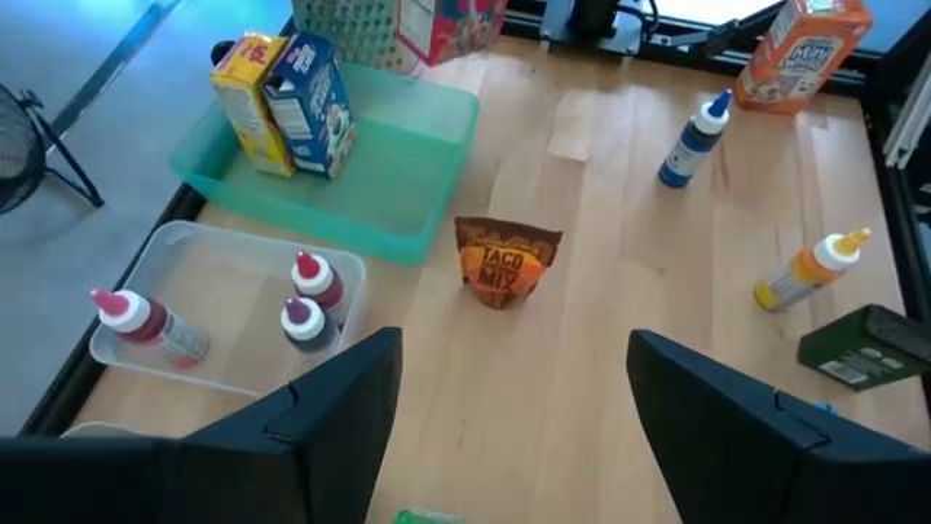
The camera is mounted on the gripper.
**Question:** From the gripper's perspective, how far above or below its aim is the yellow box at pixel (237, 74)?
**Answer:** Estimate: 7.3 cm up.

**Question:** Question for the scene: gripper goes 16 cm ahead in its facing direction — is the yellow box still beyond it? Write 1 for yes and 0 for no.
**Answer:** 1

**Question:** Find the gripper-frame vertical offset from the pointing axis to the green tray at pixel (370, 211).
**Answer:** Go 5.8 cm down.

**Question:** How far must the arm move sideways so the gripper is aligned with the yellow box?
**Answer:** It's 21.0 cm left.

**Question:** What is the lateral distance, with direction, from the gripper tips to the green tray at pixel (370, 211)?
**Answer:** It comes to 11.5 cm left.

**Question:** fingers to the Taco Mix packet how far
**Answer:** 25.9 cm from the fingertips.

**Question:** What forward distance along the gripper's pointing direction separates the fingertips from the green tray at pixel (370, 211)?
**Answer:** 38.1 cm ahead.

